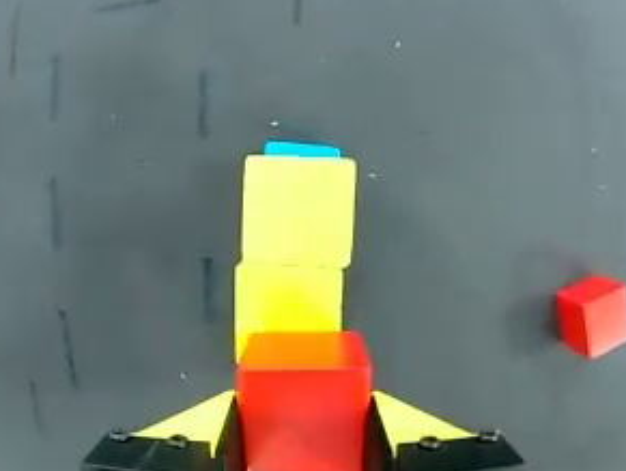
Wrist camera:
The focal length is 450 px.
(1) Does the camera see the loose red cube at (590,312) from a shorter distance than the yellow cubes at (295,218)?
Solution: nope
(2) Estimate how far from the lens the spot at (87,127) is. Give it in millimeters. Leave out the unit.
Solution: 207
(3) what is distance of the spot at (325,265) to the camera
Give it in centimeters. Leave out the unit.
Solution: 12.4
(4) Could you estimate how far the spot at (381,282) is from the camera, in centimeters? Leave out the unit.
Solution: 21.5
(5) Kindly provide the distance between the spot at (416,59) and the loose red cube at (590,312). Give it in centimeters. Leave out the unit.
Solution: 15.0
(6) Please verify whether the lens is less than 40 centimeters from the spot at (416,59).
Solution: yep
